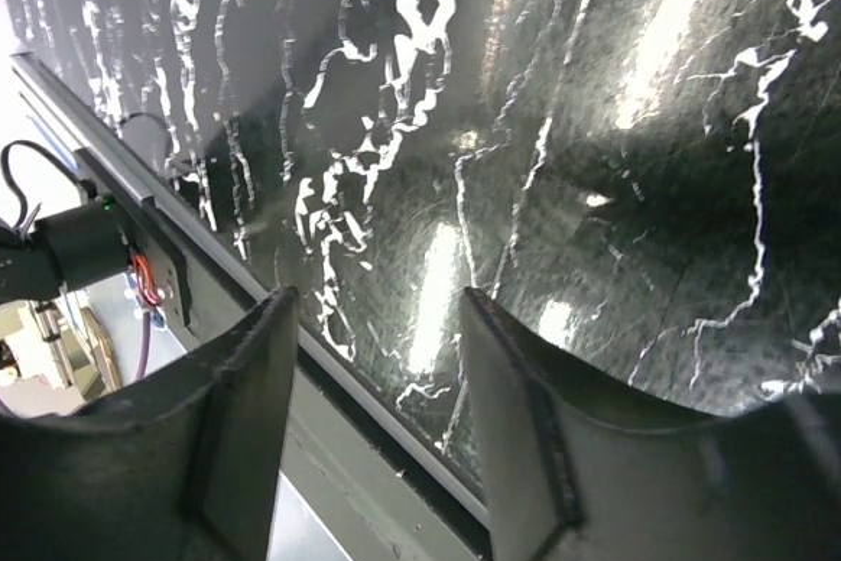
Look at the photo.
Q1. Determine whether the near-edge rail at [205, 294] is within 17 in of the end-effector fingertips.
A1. yes

